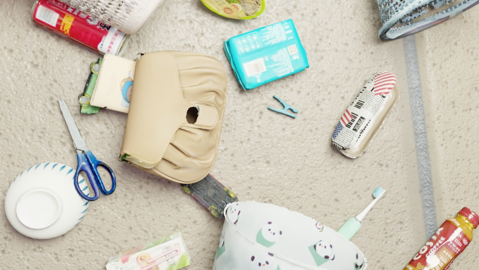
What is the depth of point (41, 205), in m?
0.619
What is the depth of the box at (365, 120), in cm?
75.5
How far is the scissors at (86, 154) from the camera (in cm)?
68.5
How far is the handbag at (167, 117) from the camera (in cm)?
66.2
